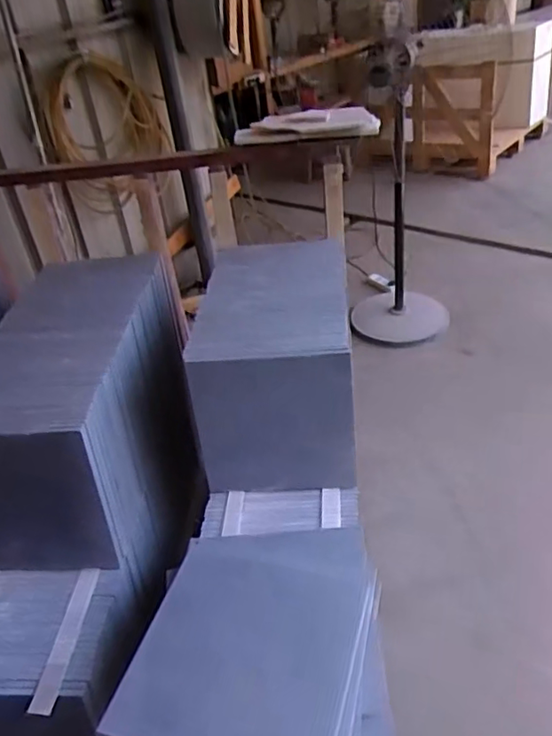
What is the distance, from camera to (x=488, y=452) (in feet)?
6.348

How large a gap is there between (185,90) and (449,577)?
2301mm

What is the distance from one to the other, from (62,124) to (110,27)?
1.682ft

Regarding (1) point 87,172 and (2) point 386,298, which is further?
(2) point 386,298

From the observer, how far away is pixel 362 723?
0.790m

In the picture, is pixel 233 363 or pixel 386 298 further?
pixel 386 298

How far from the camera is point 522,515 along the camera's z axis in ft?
5.605

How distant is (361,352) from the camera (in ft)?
7.943

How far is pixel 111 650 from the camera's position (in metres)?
1.048

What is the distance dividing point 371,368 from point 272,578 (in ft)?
4.925

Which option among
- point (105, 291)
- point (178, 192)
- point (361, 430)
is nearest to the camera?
point (105, 291)

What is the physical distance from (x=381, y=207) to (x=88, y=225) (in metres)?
1.244

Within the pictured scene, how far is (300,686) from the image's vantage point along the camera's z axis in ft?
2.621

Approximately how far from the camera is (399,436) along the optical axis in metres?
2.059

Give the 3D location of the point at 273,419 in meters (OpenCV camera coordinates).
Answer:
(-0.004, 0.103, 1.176)

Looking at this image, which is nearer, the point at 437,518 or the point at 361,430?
the point at 437,518

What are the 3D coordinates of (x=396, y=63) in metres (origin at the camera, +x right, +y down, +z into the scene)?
(0.404, -1.023, 1.982)

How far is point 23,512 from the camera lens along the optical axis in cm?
117.9

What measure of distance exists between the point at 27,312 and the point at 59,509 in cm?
41.7

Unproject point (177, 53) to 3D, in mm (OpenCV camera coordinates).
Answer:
(-430, -1367, 2565)

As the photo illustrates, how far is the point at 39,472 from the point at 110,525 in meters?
0.218

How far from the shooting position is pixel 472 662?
130.1 centimetres

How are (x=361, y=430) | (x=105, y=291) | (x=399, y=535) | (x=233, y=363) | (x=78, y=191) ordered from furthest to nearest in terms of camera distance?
(x=78, y=191) > (x=361, y=430) > (x=399, y=535) > (x=105, y=291) > (x=233, y=363)
